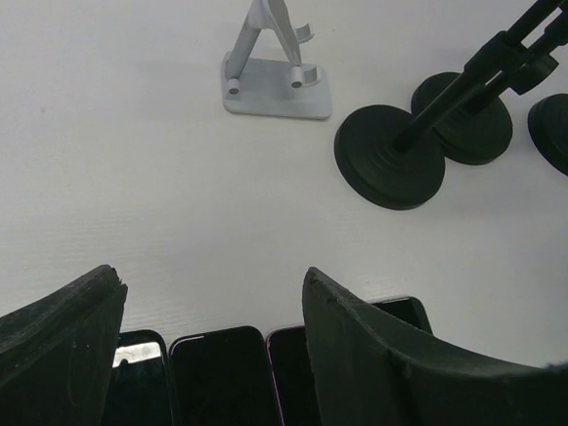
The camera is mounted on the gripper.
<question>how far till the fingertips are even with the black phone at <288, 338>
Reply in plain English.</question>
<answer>Something like 0.06 m.</answer>
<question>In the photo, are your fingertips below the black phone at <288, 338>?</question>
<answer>No.</answer>
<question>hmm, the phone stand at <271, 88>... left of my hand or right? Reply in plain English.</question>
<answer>I'm going with right.</answer>
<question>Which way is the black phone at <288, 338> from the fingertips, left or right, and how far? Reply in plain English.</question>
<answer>Maybe 0.05 m right.</answer>
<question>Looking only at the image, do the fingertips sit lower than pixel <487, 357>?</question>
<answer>No.</answer>
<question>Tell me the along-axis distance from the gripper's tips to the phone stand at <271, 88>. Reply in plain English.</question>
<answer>0.29 m in the pointing direction.</answer>
